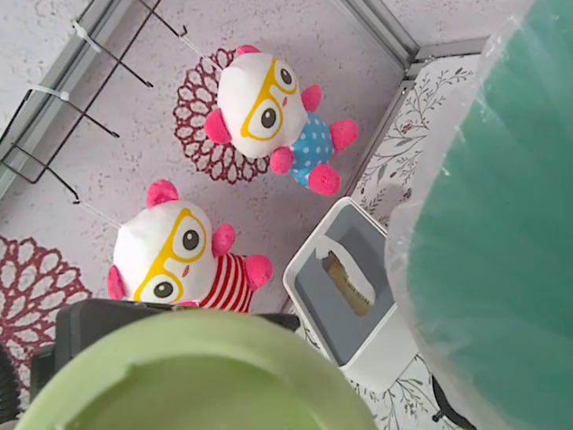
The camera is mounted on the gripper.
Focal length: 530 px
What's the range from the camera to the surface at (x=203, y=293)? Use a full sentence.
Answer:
Seen from the camera, the surface at (x=203, y=293) lies at a depth of 620 mm.
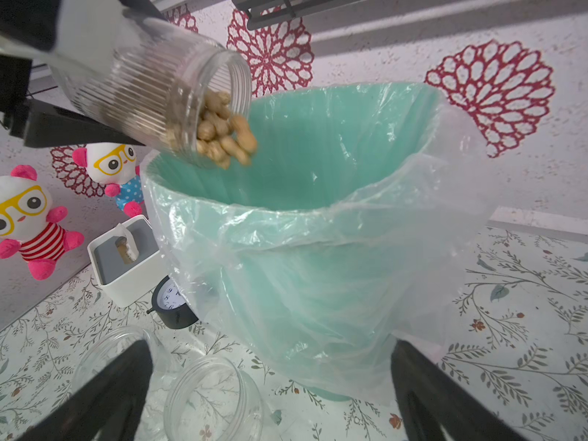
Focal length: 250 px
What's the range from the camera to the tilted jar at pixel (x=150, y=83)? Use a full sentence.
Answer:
Seen from the camera, the tilted jar at pixel (x=150, y=83) lies at a depth of 135 mm.
